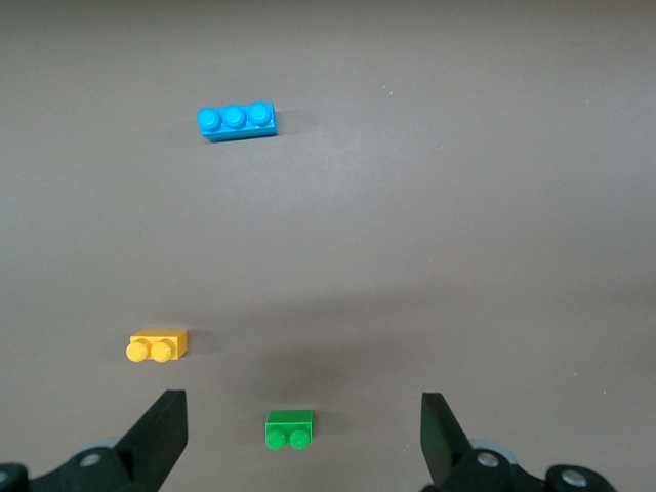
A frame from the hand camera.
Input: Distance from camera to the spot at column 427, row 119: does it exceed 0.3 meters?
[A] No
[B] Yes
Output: B
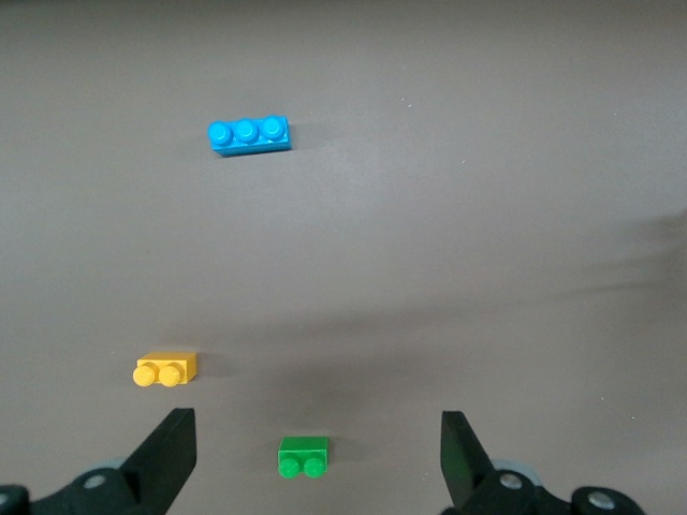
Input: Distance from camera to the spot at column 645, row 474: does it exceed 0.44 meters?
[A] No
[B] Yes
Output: B
